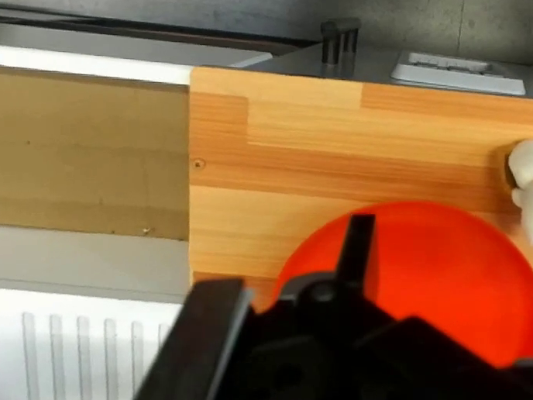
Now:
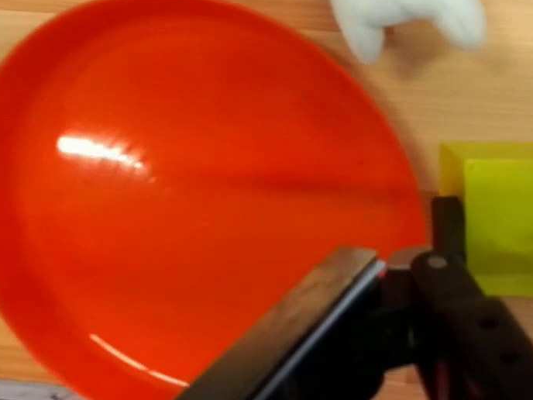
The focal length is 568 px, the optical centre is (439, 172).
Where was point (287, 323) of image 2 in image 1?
on the gripper
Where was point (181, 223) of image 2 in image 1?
hidden
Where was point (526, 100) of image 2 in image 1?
out of view
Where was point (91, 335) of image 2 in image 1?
hidden
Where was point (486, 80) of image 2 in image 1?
out of view
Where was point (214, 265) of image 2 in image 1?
hidden
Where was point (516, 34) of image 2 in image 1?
out of view
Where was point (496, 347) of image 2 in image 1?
on the gripper
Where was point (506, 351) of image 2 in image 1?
on the gripper
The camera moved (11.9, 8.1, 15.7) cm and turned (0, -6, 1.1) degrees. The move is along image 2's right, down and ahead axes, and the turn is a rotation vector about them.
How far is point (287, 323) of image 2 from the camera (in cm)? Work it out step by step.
Same point in image 1: it moves with the camera, so can't triangulate
Depth by eye ≈ 10.3 cm
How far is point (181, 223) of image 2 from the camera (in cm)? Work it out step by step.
Same point in image 1: hidden, so can't triangulate
Depth by eye ≈ 24.5 cm
